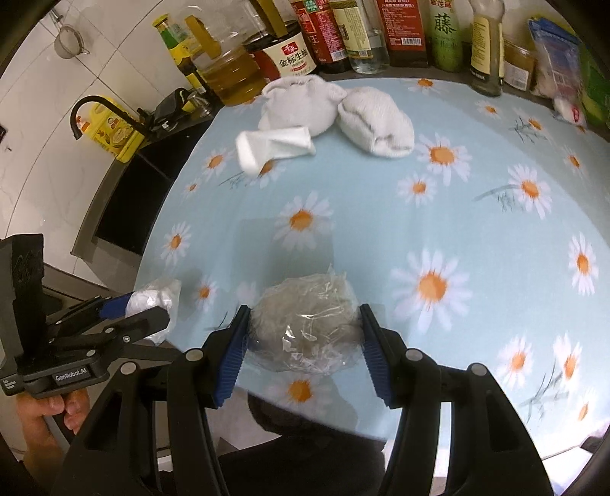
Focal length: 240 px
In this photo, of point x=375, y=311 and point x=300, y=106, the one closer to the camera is point x=375, y=311.
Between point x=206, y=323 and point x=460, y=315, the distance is 0.235 m.
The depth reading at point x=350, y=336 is 0.096 m.
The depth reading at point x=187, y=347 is 0.223 m.
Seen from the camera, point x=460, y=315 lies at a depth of 0.143 m.
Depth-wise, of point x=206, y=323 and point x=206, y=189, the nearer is point x=206, y=323.
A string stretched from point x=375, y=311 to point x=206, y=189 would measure 0.269 m.
